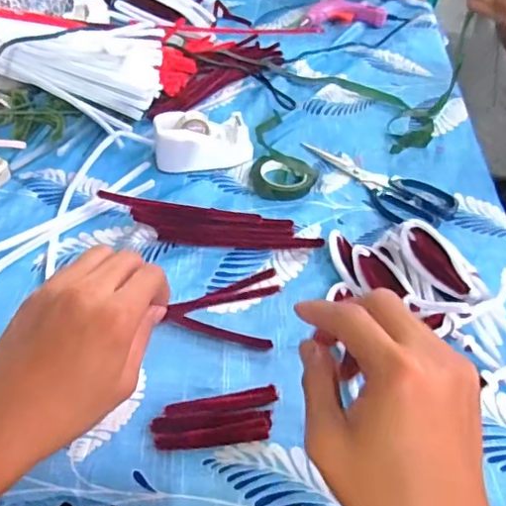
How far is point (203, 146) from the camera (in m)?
0.56
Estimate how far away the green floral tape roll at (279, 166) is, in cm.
60.3
